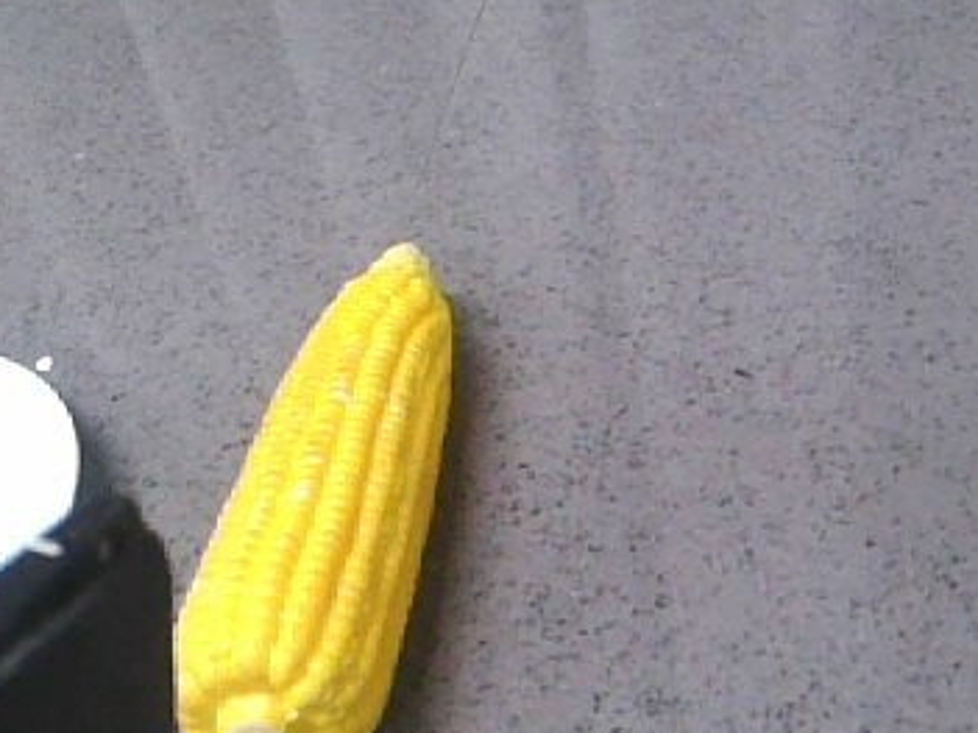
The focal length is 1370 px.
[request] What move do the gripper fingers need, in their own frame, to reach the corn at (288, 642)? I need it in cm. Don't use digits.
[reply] Left by six centimetres, then down by eleven centimetres, then forward by fourteen centimetres.
